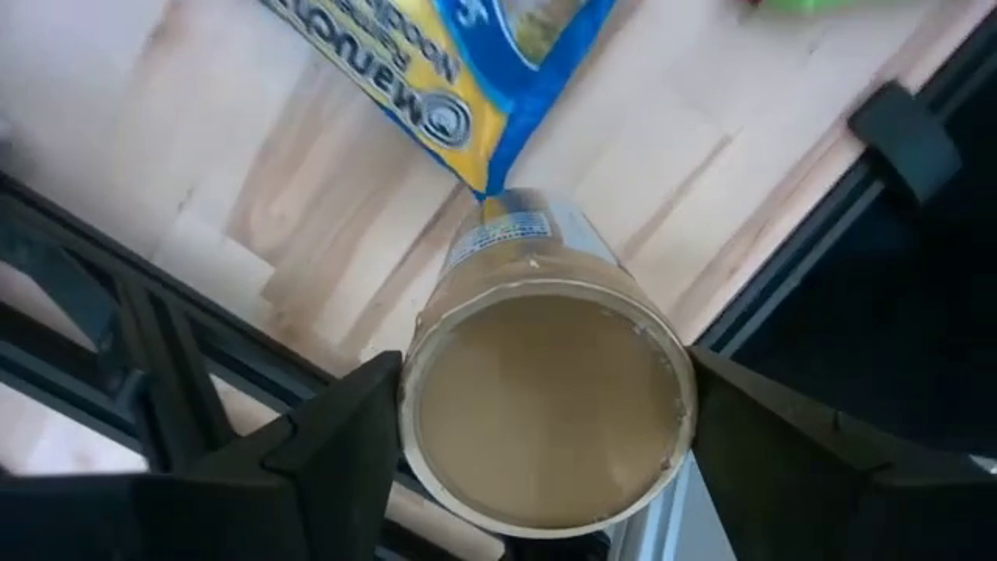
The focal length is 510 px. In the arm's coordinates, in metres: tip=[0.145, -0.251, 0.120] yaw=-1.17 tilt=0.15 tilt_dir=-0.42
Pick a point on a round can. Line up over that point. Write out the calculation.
Round can: at (549, 405)
Going straight down, the gripper lands at: (548, 373)
Offset right in the image ≈ -0.001 m
Offset up in the image ≈ -0.003 m
Image right, in the arm's axes = (cos(yaw), sin(yaw)) = (cos(-1.17), sin(-1.17)) = (0.390, -0.921)
Image up, in the arm's axes = (-sin(yaw), cos(yaw)) = (0.921, 0.390)
Move = offset right × image right + offset up × image up = -0.001 × (0.390, -0.921) + (-0.003) × (0.921, 0.390) = (-0.003, 0.000) m
Target = tip + move = (0.145, -0.251) + (-0.003, 0.000) = (0.142, -0.251) m
Length of the move = √((-0.003)² + 0.000²) = 0.003 m
Already lined up (within 0.02 m)? 0.003 < 0.02, so yes
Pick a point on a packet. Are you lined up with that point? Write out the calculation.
Packet: at (461, 63)
Going straight down, the gripper lands at: (548, 373)
Offset right in the image ≈ -0.015 m
Offset up in the image ≈ 0.078 m
Image right, in the arm's axes = (cos(yaw), sin(yaw)) = (cos(-1.17), sin(-1.17)) = (0.390, -0.921)
Image up, in the arm's axes = (-sin(yaw), cos(yaw)) = (0.921, 0.390)
Move = offset right × image right + offset up × image up = -0.015 × (0.390, -0.921) + 0.078 × (0.921, 0.390) = (0.066, 0.044) m
Target = tip + move = (0.145, -0.251) + (0.066, 0.044) = (0.211, -0.207) m
Length of the move = √(0.066² + 0.044²) = 0.079 m
Lined up (within 0.02 m)? 0.079 ≥ 0.02, so no
